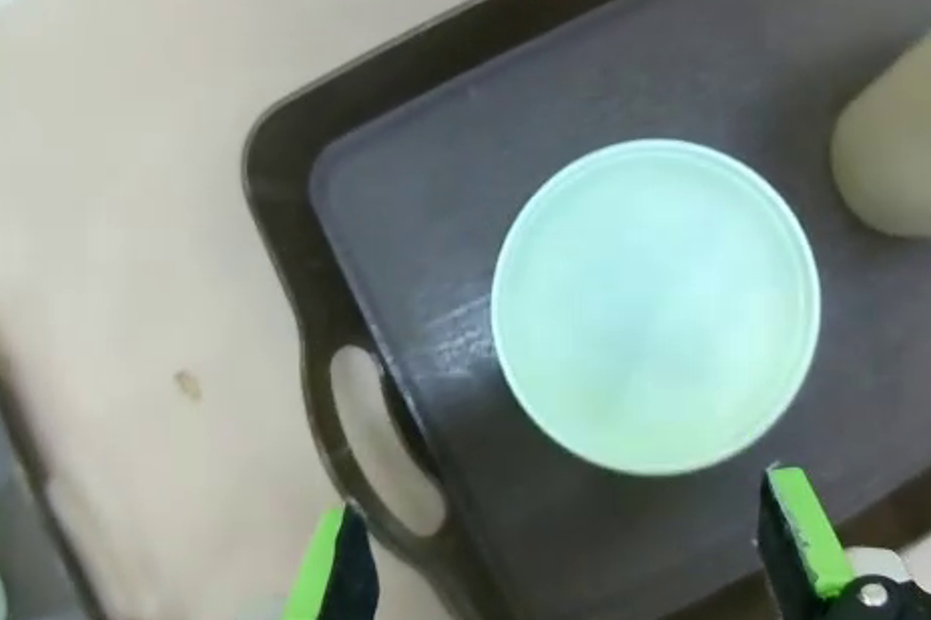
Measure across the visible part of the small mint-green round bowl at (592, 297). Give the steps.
Actual size ≈ 11.7 cm
Opposite edges: (655, 141), (655, 474)
Apparent size = 474 - 141 = 333 px
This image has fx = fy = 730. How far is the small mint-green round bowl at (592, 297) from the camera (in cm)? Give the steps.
Depth = focal length · actual size / apparent size = 730 · 11.7 / 333 = 25.6 cm
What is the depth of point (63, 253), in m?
0.292
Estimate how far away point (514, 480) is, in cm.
29.8
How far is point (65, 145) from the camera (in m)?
0.295
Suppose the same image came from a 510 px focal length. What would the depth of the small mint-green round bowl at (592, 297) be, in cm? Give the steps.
Depth = focal length · actual size / apparent size = 510 · 11.7 / 333 = 17.9 cm
